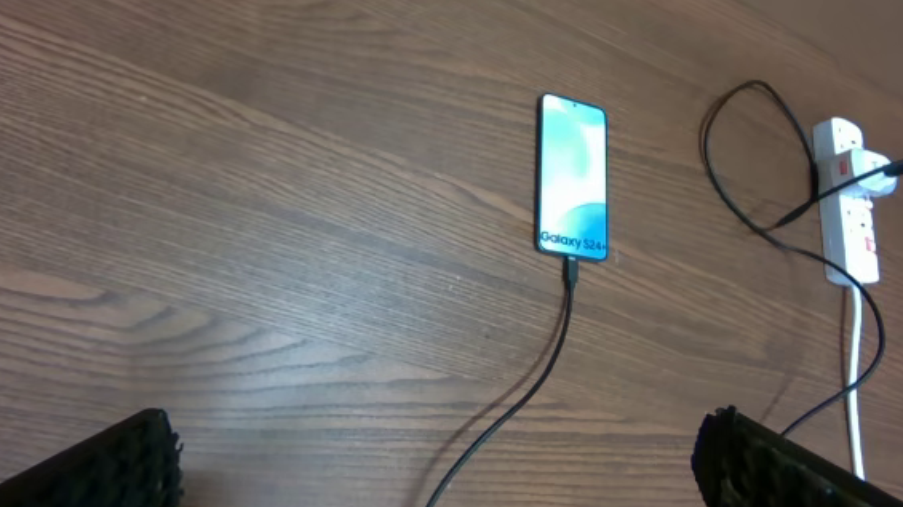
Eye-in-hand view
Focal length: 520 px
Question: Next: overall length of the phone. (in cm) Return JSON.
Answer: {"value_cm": 15.4}

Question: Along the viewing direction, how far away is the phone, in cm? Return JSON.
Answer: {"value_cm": 49.9}

